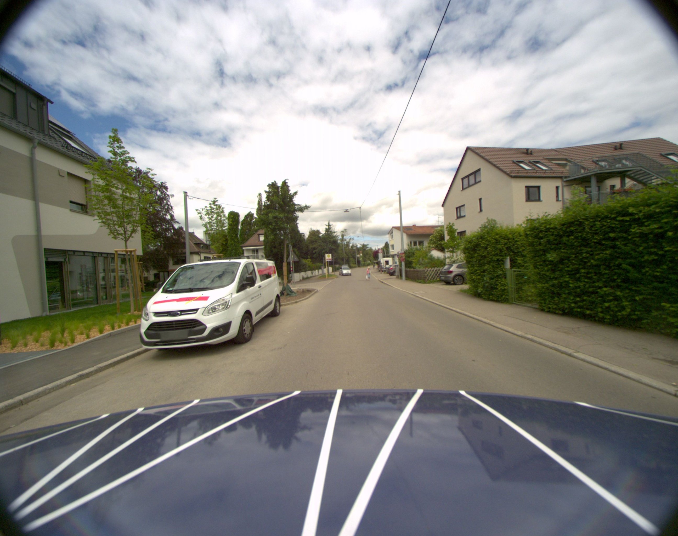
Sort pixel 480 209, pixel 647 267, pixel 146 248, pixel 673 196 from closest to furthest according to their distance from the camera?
pixel 673 196
pixel 647 267
pixel 146 248
pixel 480 209

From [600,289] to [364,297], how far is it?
29.0 ft

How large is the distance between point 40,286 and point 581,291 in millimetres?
17620

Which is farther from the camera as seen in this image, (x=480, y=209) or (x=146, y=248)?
(x=480, y=209)

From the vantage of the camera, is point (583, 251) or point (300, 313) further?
point (300, 313)

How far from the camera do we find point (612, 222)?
4680 mm

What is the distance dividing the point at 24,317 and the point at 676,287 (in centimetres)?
1787

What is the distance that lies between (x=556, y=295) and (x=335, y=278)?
27.3 metres

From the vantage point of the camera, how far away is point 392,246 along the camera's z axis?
191ft

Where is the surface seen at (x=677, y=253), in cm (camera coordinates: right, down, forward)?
(546, -28, 386)

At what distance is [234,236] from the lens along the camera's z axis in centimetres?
2761

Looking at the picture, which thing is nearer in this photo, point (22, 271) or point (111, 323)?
point (111, 323)

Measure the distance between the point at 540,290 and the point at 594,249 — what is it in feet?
5.96

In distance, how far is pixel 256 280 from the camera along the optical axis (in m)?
6.45

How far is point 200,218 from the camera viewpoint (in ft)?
49.9

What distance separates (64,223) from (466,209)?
29.5m

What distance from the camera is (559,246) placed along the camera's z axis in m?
5.83

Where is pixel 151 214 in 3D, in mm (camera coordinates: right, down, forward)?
(-6853, -2041, 8643)

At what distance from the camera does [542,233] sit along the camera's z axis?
619 cm

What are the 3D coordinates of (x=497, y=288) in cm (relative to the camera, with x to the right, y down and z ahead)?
(560, 63, 849)

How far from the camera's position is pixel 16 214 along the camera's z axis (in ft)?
28.5

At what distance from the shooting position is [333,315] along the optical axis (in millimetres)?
8440

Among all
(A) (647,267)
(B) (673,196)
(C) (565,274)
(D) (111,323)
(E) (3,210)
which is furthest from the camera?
(E) (3,210)
